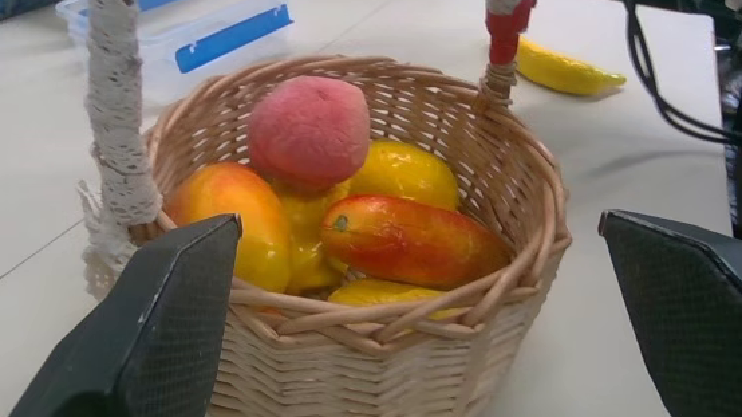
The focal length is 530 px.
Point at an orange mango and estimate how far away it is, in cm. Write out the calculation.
Position in the image: (393, 239)
Edge pixels: (409, 283), (424, 205)
Apparent size = √((424 - 409)² + (283 - 205)²) = 79 px
Real size ≈ 3.8 cm
Distance = focal length × real size / apparent size = 530 × 3.8 / 79 = 25.5 cm
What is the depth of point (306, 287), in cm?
26.3
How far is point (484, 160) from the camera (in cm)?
29.5
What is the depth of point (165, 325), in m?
0.066
